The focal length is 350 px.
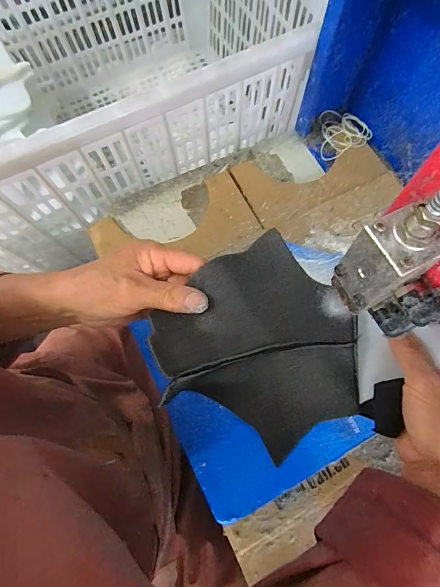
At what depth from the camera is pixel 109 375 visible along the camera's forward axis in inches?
20.84

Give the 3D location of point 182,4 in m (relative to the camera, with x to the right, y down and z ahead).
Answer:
(-0.087, -0.695, 0.848)

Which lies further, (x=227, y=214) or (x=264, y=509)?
(x=227, y=214)

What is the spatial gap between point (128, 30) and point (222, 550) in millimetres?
1093

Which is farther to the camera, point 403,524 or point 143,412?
point 143,412

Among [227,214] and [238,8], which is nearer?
[227,214]

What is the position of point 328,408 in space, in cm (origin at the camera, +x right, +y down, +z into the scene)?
(8.8, 9.3, 27.5)

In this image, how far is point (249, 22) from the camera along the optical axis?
2.361 feet

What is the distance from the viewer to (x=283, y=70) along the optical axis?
525 mm

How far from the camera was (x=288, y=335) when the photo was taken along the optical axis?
288mm

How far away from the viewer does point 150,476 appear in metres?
0.418

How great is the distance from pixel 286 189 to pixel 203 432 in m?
0.388

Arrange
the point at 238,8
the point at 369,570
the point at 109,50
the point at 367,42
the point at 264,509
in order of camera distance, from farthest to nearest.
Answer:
1. the point at 109,50
2. the point at 238,8
3. the point at 367,42
4. the point at 264,509
5. the point at 369,570

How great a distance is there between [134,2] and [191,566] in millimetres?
1106

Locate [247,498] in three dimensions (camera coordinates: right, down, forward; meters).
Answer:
(0.035, 0.246, 0.415)

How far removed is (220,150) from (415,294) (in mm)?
516

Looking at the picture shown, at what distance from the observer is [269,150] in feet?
1.941

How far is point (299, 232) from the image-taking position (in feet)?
1.747

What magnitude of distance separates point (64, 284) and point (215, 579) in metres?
0.407

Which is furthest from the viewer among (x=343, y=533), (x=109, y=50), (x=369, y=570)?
(x=109, y=50)

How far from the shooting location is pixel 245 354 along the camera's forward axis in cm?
27.6

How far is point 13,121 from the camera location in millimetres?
638

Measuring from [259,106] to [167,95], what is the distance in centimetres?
20.6
